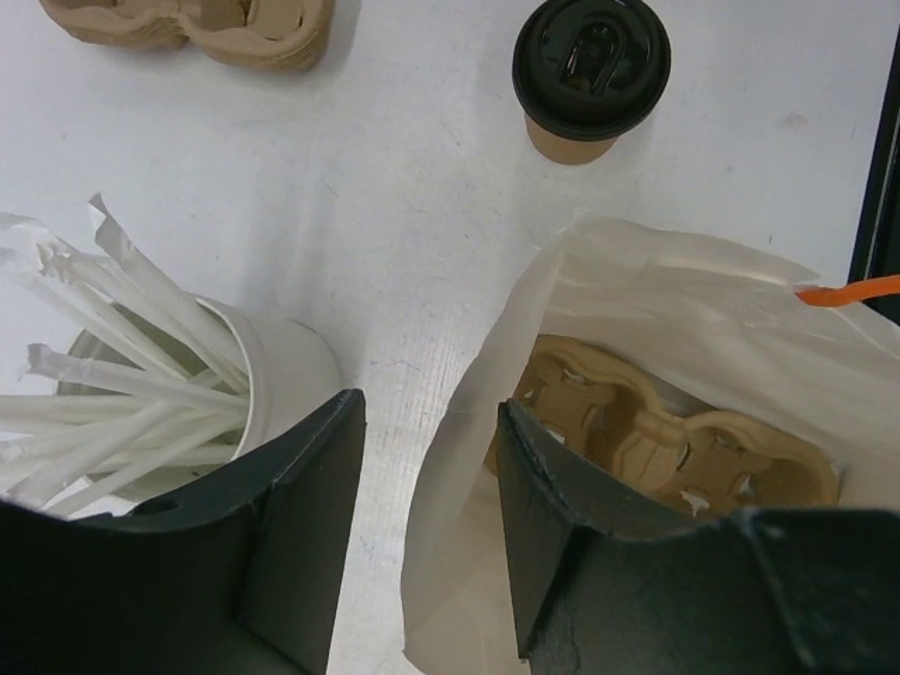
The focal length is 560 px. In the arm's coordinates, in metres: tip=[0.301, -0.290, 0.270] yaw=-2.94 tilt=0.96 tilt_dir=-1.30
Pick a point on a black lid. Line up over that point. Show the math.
Black lid: pixel (592, 59)
Going straight down, the gripper lands at: (477, 393)
Offset right in the image ≈ 0.066 m
Offset up in the image ≈ 0.185 m
Image right, in the arm's axes = (cos(yaw), sin(yaw)) = (cos(-2.94), sin(-2.94)) = (-0.980, -0.200)
Image up, in the arm's axes = (-sin(yaw), cos(yaw)) = (0.200, -0.980)
Move = offset right × image right + offset up × image up = 0.066 × (-0.980, -0.200) + 0.185 × (0.200, -0.980) = (-0.028, -0.194) m
Target = tip + move = (0.301, -0.290) + (-0.028, -0.194) = (0.273, -0.484) m
Distance to move = √((-0.028)² + (-0.194)²) = 0.196 m
Already lined up (within 0.02 m)? 0.196 ≥ 0.02, so no
